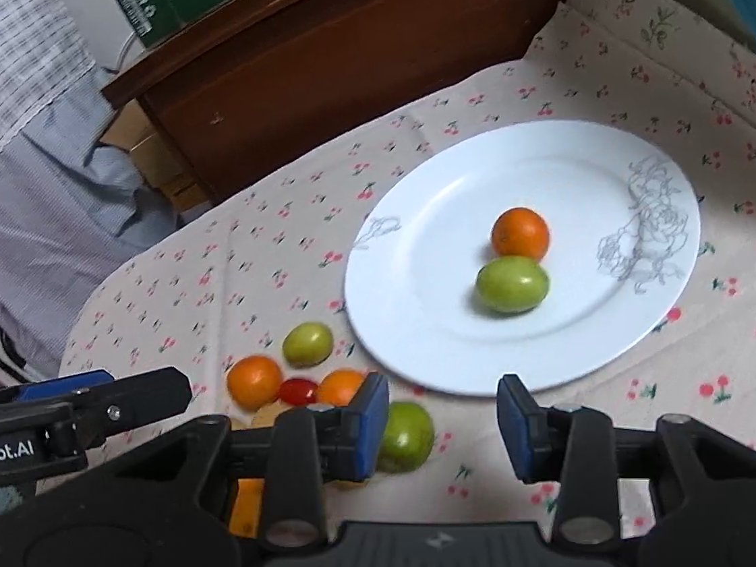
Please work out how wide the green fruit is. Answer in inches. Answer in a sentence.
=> I'd estimate 1.5 inches.
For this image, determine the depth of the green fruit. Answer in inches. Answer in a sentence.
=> The camera is 9.4 inches from the green fruit.
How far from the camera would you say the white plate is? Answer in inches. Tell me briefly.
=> Around 10.3 inches.
